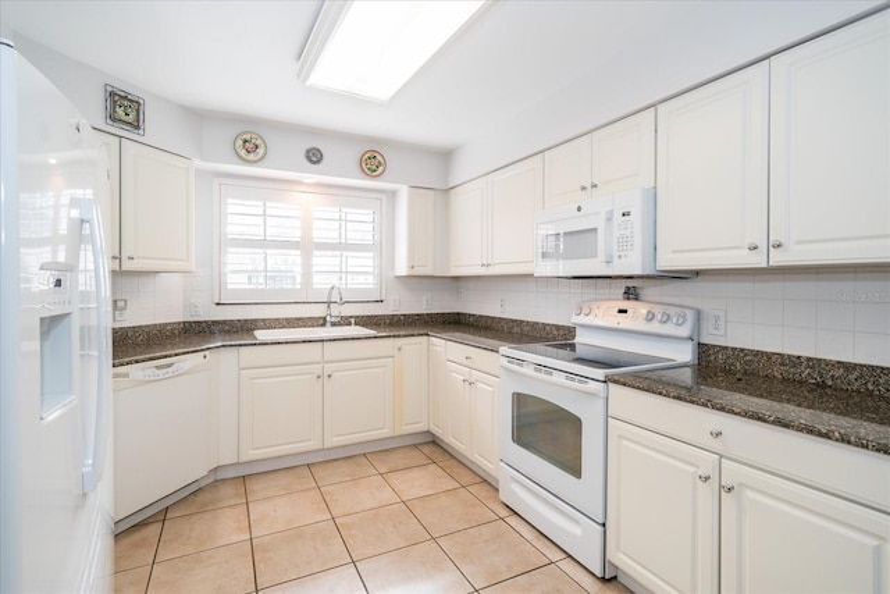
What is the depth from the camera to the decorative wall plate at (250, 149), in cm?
304.9
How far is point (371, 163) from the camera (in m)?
3.488
